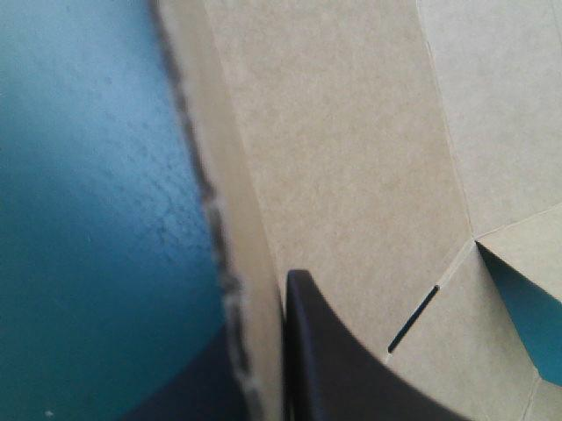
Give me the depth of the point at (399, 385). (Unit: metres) 0.066
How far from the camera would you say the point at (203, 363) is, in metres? 0.075
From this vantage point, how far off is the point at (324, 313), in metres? 0.092
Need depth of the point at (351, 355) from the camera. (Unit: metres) 0.077
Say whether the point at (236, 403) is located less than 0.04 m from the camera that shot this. no
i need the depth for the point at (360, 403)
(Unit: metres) 0.061
